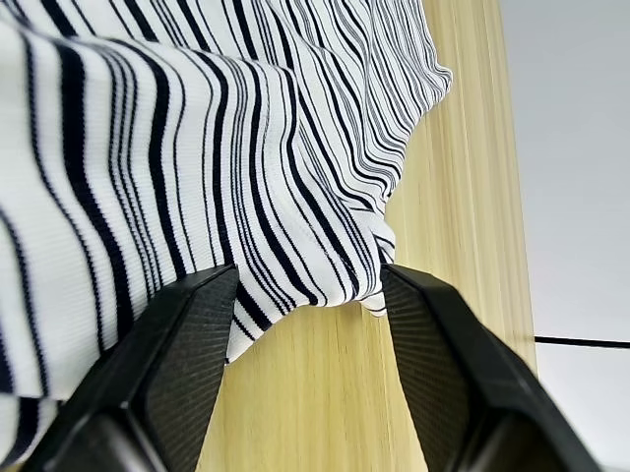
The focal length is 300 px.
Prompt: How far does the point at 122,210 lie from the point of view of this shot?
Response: Roughly 79mm.

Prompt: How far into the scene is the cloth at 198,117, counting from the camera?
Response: Roughly 95mm.

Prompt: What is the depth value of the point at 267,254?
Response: Roughly 109mm.

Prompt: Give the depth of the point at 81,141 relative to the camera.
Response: Roughly 70mm.

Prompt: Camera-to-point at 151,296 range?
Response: Roughly 75mm.

